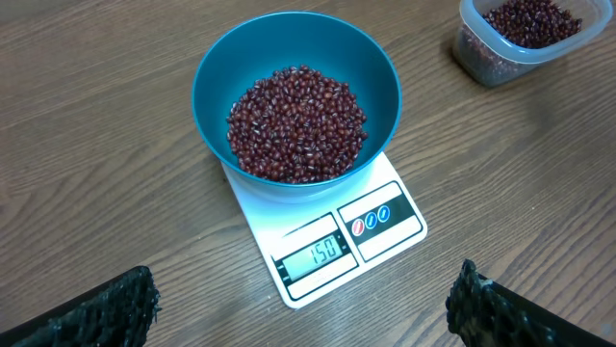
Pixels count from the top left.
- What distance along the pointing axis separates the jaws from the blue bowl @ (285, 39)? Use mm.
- approximately 252 mm
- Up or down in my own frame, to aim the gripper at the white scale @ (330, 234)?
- down
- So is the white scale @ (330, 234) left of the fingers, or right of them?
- right
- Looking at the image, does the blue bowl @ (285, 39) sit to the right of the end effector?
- no
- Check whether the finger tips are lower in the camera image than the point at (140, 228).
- yes
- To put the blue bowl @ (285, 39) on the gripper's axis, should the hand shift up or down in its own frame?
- up
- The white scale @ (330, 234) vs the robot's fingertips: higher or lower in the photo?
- higher
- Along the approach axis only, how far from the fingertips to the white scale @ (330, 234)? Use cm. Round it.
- approximately 17 cm
